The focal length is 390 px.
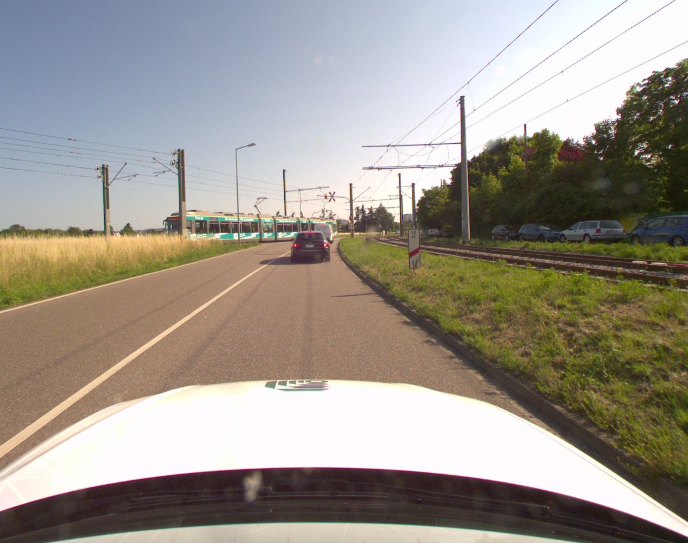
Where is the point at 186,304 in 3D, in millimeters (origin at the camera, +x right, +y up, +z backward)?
(-3326, -688, -7743)

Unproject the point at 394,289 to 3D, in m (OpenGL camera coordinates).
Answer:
(1.02, -0.37, -8.77)

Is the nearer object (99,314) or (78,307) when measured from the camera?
(99,314)

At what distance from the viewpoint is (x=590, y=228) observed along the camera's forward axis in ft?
83.3

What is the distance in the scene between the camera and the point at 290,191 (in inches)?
2224

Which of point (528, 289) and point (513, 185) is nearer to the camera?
point (528, 289)

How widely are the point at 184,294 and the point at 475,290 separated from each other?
636 centimetres

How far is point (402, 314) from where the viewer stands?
7029 mm

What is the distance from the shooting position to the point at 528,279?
6.89m

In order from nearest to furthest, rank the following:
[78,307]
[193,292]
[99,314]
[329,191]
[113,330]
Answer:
[113,330] < [99,314] < [78,307] < [193,292] < [329,191]

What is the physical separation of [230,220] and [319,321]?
3490 cm

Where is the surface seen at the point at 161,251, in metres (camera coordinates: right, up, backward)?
(-9.63, 1.01, -19.10)

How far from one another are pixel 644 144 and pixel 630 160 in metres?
2.76

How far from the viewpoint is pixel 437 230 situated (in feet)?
218

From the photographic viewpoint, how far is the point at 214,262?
1807 cm

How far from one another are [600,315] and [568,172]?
35586mm

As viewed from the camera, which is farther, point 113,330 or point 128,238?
point 128,238

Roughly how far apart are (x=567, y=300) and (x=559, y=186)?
31.3 meters

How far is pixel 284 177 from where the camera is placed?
56841mm

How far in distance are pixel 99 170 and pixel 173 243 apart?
1467 centimetres

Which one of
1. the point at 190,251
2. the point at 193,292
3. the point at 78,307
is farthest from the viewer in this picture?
the point at 190,251

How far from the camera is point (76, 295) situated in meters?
8.63

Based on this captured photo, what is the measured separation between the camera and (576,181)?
34619 millimetres
